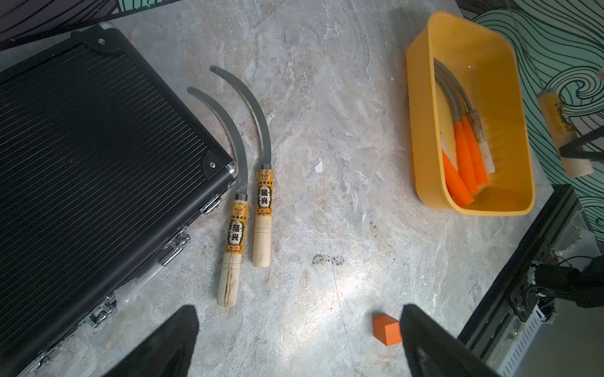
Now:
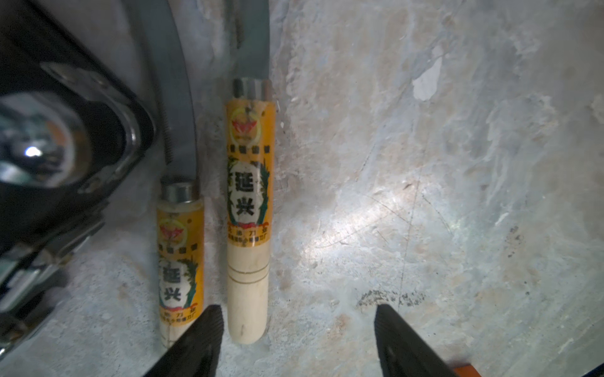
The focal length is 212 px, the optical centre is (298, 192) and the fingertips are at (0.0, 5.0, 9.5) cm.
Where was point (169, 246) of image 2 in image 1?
[237, 215]
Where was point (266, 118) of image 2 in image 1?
[271, 174]
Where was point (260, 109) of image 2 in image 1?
[269, 171]
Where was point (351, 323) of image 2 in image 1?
[310, 276]
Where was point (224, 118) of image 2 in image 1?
[256, 176]
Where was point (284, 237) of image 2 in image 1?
[275, 224]
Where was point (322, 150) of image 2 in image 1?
[288, 188]
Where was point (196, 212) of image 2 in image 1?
[247, 204]
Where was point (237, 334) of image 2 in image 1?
[258, 260]
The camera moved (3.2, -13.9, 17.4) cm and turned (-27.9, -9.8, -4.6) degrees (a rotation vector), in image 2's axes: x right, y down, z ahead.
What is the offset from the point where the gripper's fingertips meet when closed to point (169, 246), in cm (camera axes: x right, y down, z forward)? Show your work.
Same point in image 1: (237, 215)
Lens distortion: small
Corrected for the turn = (237, 215) rotated by (27.9, 9.8, 4.6) degrees = (275, 105)
Shift in y = 105 - 246 = -141 px
Pixels from centre = 105 - 192 = -87 px
Depth = (focal length * move down - pixels from centre * move ahead) / shift = (212 * (-13.9) - (-87) * 17.4) / (-141) = (-2946.8 - (-1513.8)) / (-141) = -1433 / (-141) = 10.2 cm
Right of the camera: about -6.2 cm
Down from the camera: about 2.4 cm
From the fingertips = (right, down, depth) - fingertips = (-6.2, 2.4, 10.2) - (0.0, 5.0, 9.5) = (-6.2, -2.6, 0.7) cm
Between the fingers? no
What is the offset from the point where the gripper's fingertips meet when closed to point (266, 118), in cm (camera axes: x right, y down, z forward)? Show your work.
Same point in image 1: (271, 174)
Lens distortion: small
Corrected for the turn = (271, 174) rotated by (27.9, 9.8, 4.6) degrees = (313, 55)
Shift in y = 55 - 118 = -63 px
Pixels from centre = 55 - 192 = -137 px
Depth = (focal length * move down - pixels from centre * move ahead) / shift = (212 * (-13.9) - (-137) * 17.4) / (-63) = (-2946.8 - (-2383.8)) / (-63) = -563 / (-63) = 8.9 cm
Right of the camera: about -1.3 cm
Down from the camera: about -2.9 cm
From the fingertips = (right, down, depth) - fingertips = (-1.3, -2.9, 8.9) - (0.0, 5.0, 9.5) = (-1.3, -7.9, -0.6) cm
Between the fingers? no
